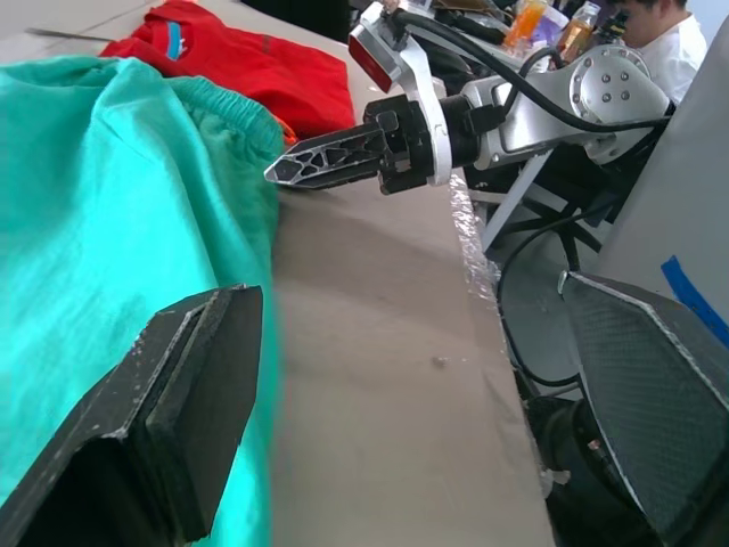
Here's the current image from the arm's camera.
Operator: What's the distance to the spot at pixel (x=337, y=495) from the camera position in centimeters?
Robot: 17.5 cm.
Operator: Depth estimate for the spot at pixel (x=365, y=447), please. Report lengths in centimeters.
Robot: 19.7 cm.
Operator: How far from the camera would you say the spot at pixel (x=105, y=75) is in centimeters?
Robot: 26.5 cm.
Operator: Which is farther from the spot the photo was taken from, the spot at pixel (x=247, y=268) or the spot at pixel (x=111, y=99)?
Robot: The spot at pixel (x=111, y=99).
